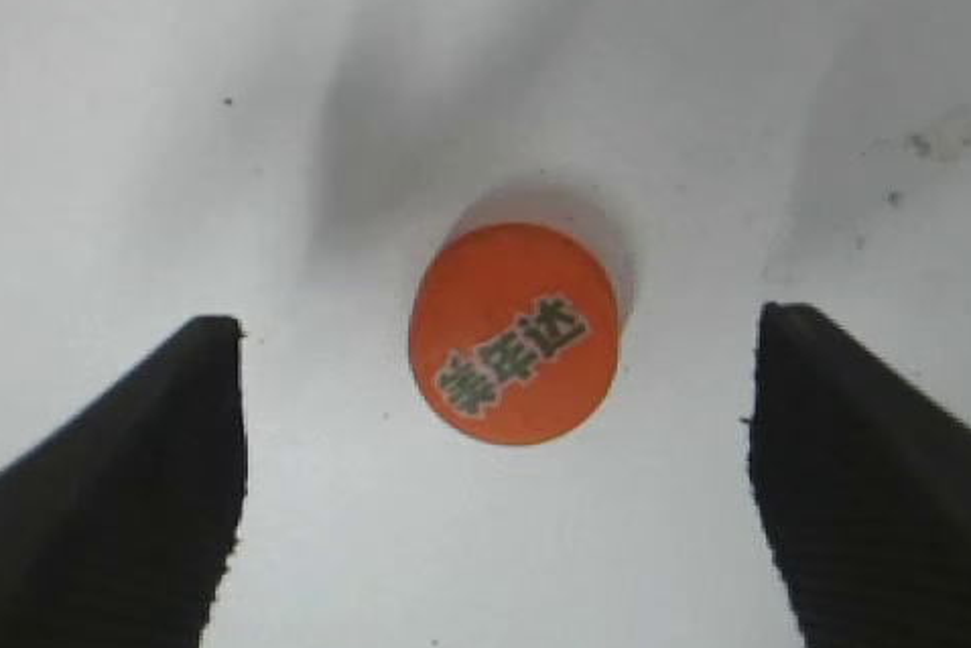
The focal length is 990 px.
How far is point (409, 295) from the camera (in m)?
0.144
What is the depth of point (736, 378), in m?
0.144
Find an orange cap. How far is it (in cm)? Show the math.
Pixel: (514, 330)
Edge pixels: (514, 224), (514, 443)
Apparent span = 443 - 224 = 219 px
Actual span ~ 2.9 cm
Distance from the camera = focal length * actual span / apparent span = 990 * 2.9 / 219 = 13.1 cm
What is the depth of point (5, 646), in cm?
6.6
